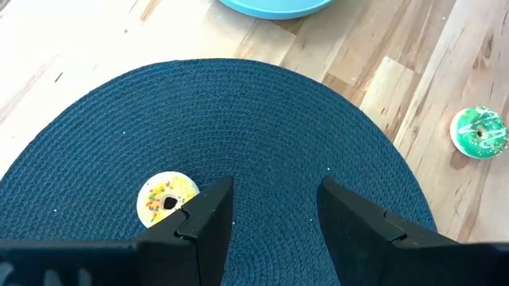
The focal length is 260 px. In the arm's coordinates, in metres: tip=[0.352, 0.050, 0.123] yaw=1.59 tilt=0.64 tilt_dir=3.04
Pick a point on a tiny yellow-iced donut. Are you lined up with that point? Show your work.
Tiny yellow-iced donut: at (169, 190)
Going straight down, the gripper lands at: (255, 205)
Gap right in the image ≈ -0.072 m
Gap up in the image ≈ 0.011 m
Image right, in the arm's axes = (cos(yaw), sin(yaw)) = (cos(1.59), sin(1.59)) = (-0.019, 1.000)
Image up, in the arm's axes = (-sin(yaw), cos(yaw)) = (-1.000, -0.019)
Move = gap right * image right + gap up * image up = -0.072 * (-0.019, 1.000) + 0.011 * (-1.000, -0.019) = (-0.010, -0.072) m
New position = tip + move = (0.352, 0.050) + (-0.010, -0.072) = (0.342, -0.022) m
Distance to move = sqrt((-0.010)^2 + (-0.072)^2) = 0.073 m
Lined up (within 0.02 m)? 0.073 >= 0.02, so no
